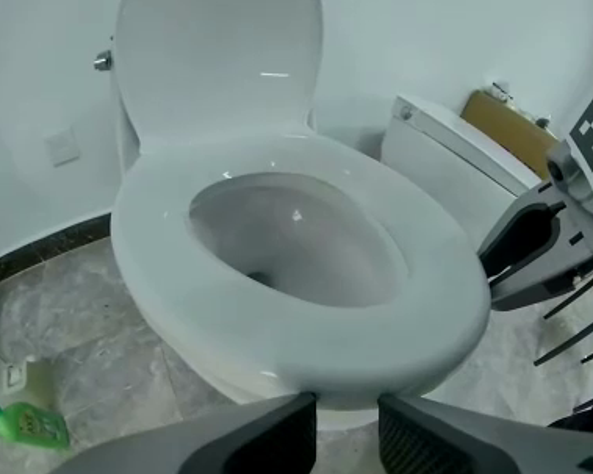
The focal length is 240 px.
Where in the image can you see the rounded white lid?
(218,32)

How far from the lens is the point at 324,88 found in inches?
31.65

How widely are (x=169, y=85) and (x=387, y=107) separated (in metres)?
0.905

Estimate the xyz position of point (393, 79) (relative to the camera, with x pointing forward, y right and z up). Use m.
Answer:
(0.858, 0.366, 0.669)

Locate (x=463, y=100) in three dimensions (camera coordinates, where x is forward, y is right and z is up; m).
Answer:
(1.061, 0.884, 0.810)

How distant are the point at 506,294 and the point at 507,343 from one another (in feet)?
2.817

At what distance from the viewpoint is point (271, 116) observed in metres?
0.449

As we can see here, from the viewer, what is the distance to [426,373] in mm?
93

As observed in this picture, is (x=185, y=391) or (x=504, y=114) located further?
(x=504, y=114)

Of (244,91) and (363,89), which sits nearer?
(244,91)

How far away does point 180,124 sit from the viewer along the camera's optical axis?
0.383m

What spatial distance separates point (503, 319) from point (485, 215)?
475 millimetres

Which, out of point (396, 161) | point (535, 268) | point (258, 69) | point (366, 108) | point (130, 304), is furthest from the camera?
point (366, 108)

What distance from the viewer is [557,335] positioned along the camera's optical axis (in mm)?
642

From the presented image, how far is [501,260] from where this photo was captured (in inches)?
6.84

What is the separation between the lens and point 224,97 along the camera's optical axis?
0.398m

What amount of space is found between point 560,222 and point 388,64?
0.975 metres

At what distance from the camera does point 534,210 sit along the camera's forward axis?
0.143 metres
